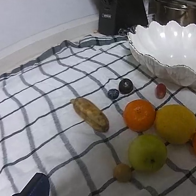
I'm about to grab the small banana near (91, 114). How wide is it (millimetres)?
Approximately 30mm.
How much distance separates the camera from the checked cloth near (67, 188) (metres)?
It's roughly 0.219m from the lens.
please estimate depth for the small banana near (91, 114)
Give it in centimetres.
The depth is 27.5cm.
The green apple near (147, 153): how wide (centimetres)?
4.8cm
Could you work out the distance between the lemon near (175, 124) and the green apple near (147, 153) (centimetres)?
About 5.9cm apart.
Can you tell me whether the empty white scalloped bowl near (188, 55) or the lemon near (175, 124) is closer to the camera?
The lemon.
